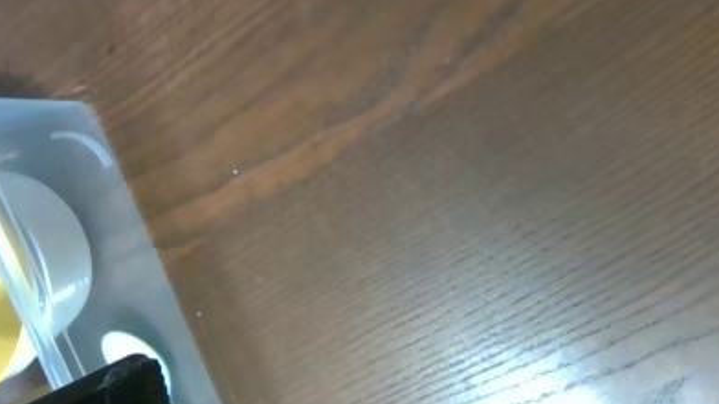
Can you tell me which is farther away, the point at (217, 28) or the point at (659, 265)? the point at (217, 28)
Along the viewing direction, how far away is the point at (696, 309)? 267 mm
What's farther from the viewpoint: the point at (114, 246) or the point at (633, 373)? the point at (114, 246)
The point at (376, 145) — depth? 302 mm
Give the depth of the point at (343, 263) relative to the camera. 321 mm
